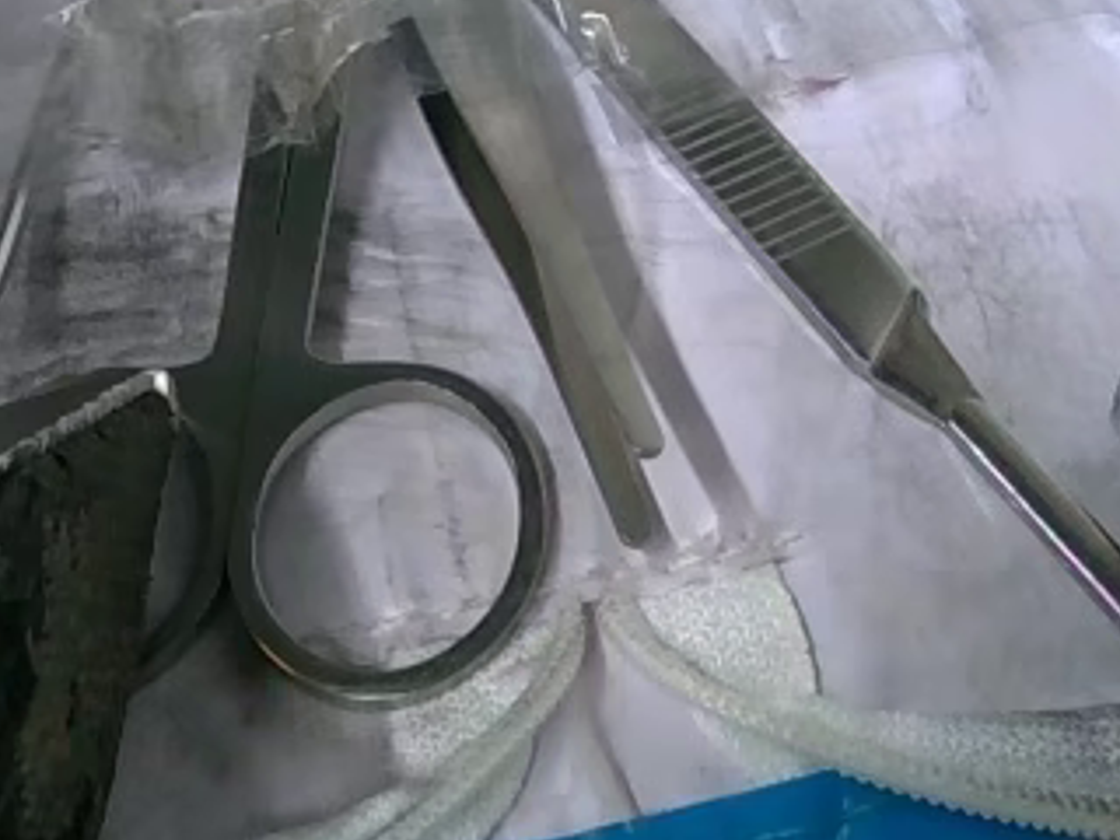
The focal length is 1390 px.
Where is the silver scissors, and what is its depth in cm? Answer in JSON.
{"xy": [257, 397], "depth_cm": 10.6}
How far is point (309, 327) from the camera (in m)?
0.11
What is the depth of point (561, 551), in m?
0.10
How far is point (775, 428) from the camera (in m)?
0.11
